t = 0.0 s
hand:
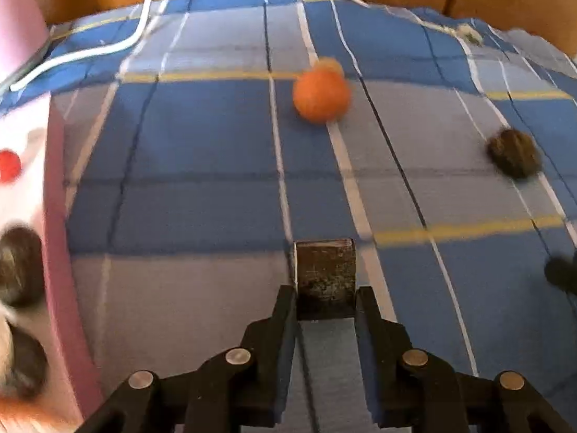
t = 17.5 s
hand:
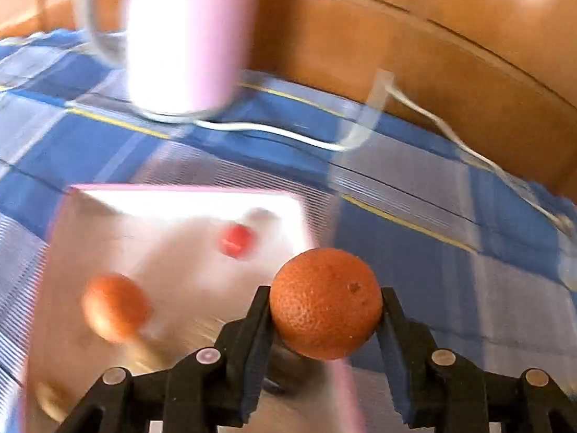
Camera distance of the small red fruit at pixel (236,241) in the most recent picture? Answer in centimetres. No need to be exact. about 22 centimeters
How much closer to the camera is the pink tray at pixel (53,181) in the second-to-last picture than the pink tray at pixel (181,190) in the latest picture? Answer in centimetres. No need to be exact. 9 centimeters
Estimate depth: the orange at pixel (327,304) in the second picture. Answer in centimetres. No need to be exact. about 9 centimeters
